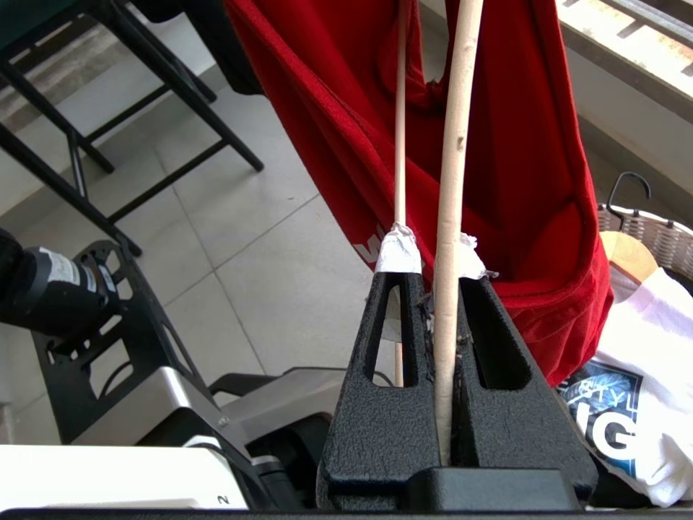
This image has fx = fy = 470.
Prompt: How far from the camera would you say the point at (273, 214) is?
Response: ~1.222 meters

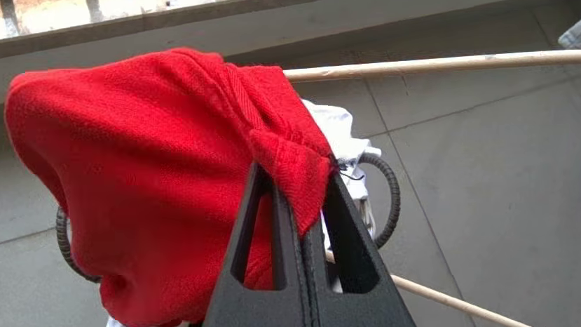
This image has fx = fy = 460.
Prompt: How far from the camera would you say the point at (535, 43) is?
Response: ~1.322 meters

